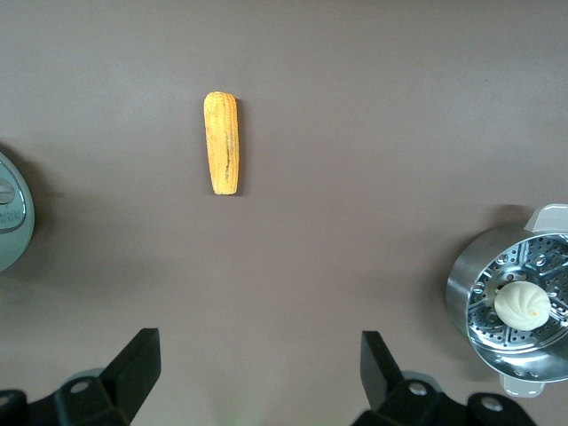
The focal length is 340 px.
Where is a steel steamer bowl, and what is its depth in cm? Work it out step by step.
Location: (535, 355)
Edges: (507, 226), (507, 379)
Size in the image = 379 - 226 = 153 px
Physical size ≈ 23.9 cm
Depth = focal length * physical size / size in the image = 340 * 23.9 / 153 = 53.1 cm
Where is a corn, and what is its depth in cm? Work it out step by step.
Location: (219, 106)
Edges: (219, 92), (225, 194)
Size in the image = sqrt((225 - 219)^2 + (194 - 92)^2) = 102 px
Physical size ≈ 15.1 cm
Depth = focal length * physical size / size in the image = 340 * 15.1 / 102 = 50.3 cm
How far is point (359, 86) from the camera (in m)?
0.528
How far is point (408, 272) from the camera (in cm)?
58.1
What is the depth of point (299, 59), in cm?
52.5
